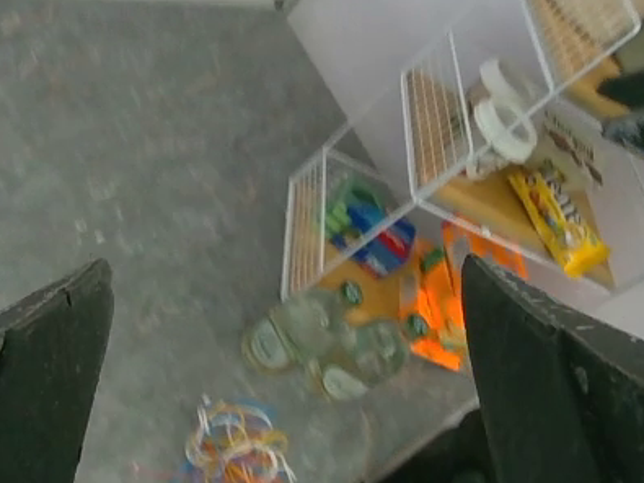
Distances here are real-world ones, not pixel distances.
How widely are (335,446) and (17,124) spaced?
0.497m

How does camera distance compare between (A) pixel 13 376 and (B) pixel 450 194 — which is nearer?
(A) pixel 13 376

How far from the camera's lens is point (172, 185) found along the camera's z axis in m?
0.763

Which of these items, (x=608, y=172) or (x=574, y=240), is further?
(x=608, y=172)

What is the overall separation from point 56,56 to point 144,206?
221 mm

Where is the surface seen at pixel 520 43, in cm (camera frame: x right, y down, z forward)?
(27.6, -27.6, 87.9)

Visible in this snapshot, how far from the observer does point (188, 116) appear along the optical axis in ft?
2.731

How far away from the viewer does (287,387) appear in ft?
2.388

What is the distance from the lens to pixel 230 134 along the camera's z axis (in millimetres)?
865

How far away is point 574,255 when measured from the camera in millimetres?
685

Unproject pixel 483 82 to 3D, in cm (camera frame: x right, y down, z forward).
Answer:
(17.2, -17.0, 67.6)

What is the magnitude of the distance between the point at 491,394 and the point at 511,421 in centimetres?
1.1

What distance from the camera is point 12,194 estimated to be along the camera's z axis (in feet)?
2.079

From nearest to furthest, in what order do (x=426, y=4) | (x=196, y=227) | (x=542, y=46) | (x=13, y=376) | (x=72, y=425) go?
1. (x=13, y=376)
2. (x=72, y=425)
3. (x=542, y=46)
4. (x=196, y=227)
5. (x=426, y=4)

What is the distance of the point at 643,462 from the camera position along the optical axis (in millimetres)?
74

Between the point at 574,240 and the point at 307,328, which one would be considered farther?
the point at 574,240

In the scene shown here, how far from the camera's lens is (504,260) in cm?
85.6

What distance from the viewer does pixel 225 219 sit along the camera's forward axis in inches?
31.04

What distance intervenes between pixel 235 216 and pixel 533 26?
41.4cm

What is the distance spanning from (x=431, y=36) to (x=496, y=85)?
33.6 cm

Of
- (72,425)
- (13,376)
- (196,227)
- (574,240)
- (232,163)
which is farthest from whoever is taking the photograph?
(232,163)

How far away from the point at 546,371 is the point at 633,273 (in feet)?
2.389

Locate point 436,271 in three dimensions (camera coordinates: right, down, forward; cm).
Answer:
(14.9, 3.8, 85.2)
